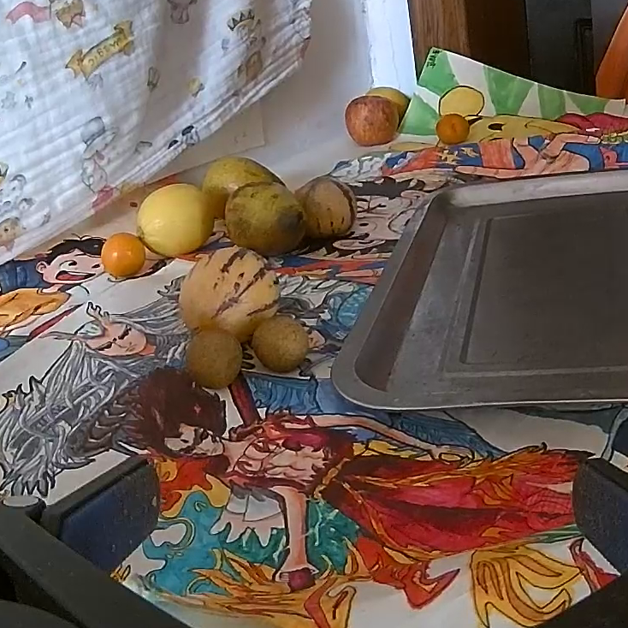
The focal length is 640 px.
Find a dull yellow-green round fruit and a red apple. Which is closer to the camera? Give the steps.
Dull yellow-green round fruit: pixel (265, 220), depth ≈ 41.7 cm
Red apple: pixel (370, 120), depth ≈ 72.4 cm
Comparison: 41.7 < 72.4
Closer to the camera: dull yellow-green round fruit
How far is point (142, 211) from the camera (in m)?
0.454
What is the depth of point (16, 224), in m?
0.440
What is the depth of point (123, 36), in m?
0.479
